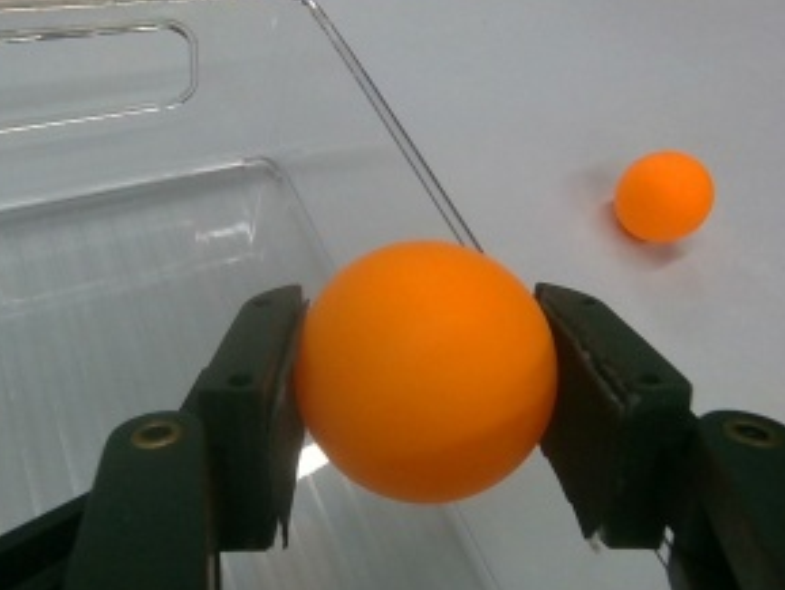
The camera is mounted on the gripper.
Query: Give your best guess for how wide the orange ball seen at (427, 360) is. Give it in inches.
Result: 1.4 inches
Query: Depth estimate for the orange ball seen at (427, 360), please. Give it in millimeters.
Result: 67 millimeters
